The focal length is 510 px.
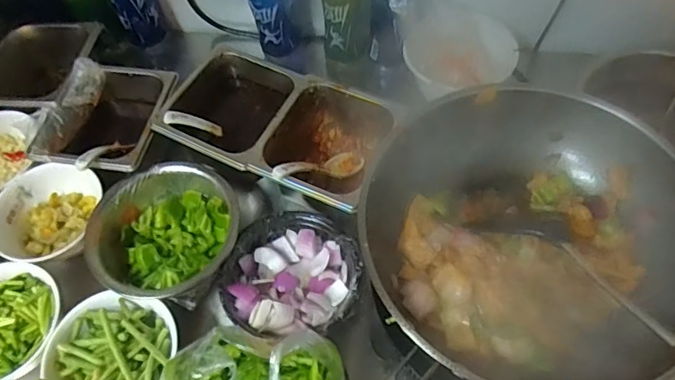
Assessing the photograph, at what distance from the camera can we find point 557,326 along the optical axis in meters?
0.511

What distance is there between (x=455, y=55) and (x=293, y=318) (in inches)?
18.13

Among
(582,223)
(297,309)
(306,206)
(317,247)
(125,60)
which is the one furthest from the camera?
(125,60)

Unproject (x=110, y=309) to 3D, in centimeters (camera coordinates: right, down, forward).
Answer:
(-25.7, 13.6, 58.3)

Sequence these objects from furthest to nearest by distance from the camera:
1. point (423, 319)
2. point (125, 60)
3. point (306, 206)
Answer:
point (125, 60) > point (306, 206) > point (423, 319)

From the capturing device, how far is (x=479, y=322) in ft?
1.640

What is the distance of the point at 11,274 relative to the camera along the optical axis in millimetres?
624

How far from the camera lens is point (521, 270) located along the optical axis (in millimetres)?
526

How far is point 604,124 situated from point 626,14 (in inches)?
14.07

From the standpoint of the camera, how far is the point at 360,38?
80.5 cm

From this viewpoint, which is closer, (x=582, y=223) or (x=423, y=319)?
(x=423, y=319)

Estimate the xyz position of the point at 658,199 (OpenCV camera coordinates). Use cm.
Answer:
(33.0, 1.0, 52.8)

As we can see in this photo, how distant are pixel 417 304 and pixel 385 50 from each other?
1.516 ft

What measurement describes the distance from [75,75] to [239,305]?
0.414 meters

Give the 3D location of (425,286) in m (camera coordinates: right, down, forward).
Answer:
(0.087, 0.096, 0.510)

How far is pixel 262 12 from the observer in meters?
0.774

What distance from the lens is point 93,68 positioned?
74.2 centimetres

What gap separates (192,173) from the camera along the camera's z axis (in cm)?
66.8

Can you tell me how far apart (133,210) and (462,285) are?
1.454ft

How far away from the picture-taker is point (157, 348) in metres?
0.575

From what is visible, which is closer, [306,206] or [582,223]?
[582,223]

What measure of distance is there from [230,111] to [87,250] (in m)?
0.290
